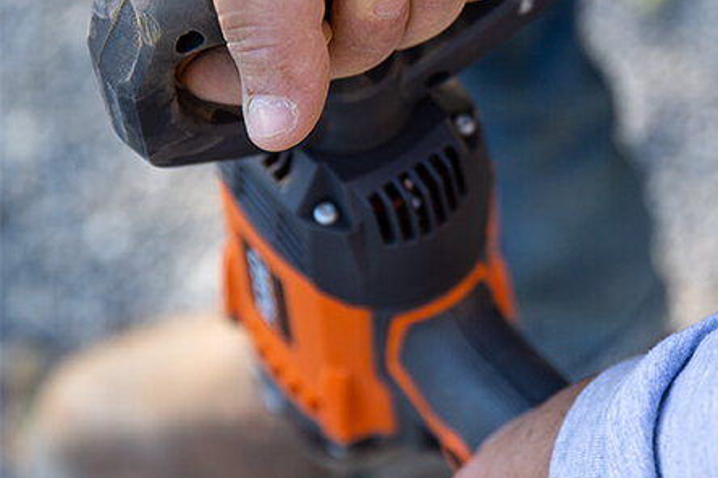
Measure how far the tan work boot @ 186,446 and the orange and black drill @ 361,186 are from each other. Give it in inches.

Estimated: 12.6 inches.

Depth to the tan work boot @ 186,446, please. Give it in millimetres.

The depth is 977 millimetres.

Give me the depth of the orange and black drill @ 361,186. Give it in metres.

0.689 metres.

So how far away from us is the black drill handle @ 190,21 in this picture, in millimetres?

Close to 630 millimetres.

